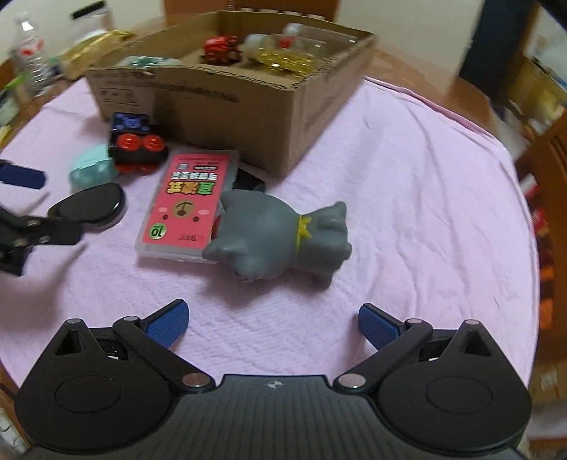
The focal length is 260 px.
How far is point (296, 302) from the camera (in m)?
0.154
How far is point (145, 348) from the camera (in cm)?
6.8
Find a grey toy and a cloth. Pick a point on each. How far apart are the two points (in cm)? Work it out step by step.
Grey toy: at (260, 237), depth ≈ 13.2 cm
Cloth: at (442, 238), depth ≈ 17.3 cm
Gap in the image plane ≈ 13.6 cm
Depth gap = 17.3 − 13.2 = 4.1 cm
Straight-line distance = √(gap in the image plane² + depth gap²) = √(13.6² + 4.1²) = 14.2 cm
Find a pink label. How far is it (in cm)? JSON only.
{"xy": [181, 216], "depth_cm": 15.9}
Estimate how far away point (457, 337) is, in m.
0.069
